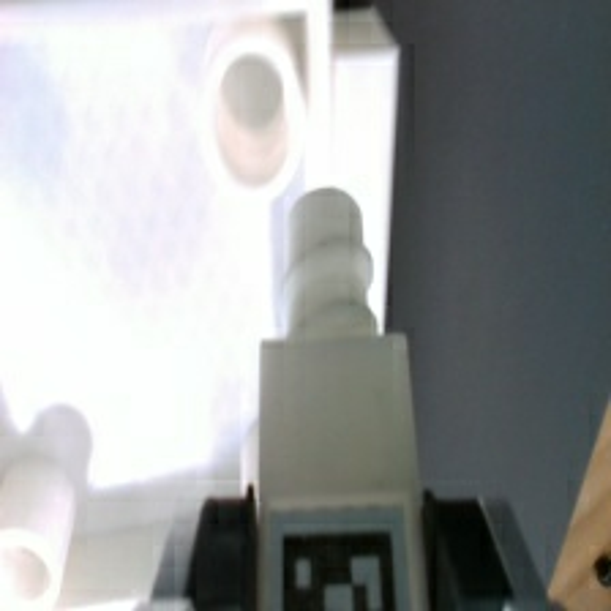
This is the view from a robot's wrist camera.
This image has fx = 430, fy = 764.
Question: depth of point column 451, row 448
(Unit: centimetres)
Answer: 25.3 centimetres

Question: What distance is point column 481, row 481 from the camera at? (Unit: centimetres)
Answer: 26.8 centimetres

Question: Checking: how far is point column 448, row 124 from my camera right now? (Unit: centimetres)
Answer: 19.1 centimetres

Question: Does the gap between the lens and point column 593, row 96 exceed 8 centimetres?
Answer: yep

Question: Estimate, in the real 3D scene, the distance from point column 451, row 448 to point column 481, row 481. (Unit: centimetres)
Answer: 3.1 centimetres

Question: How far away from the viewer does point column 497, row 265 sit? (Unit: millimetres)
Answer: 220 millimetres

